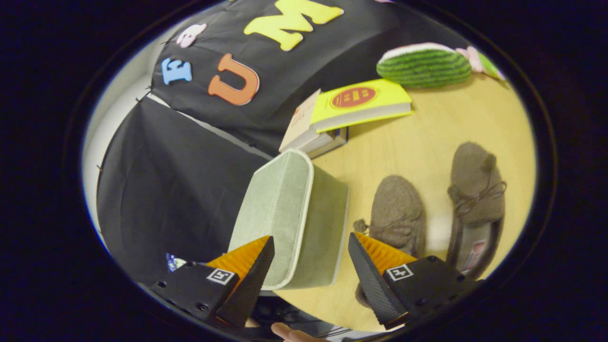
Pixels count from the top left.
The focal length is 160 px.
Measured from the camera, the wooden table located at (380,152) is 13in away.
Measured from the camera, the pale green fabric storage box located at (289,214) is 9in away.
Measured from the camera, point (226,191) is 36in away.
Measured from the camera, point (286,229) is 8in away.
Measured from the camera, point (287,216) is 9in away.
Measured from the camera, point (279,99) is 26in away.
